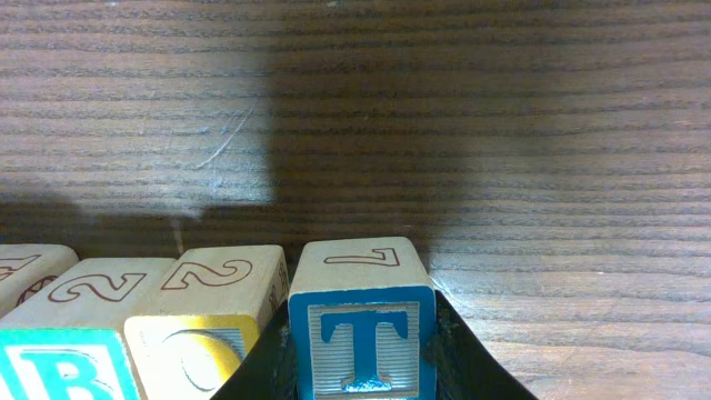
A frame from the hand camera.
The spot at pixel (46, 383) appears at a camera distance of eight centimetres.
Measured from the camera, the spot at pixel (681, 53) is eight centimetres away.
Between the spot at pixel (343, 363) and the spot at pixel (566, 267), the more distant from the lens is the spot at pixel (566, 267).
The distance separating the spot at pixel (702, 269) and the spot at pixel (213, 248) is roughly fourteen centimetres.
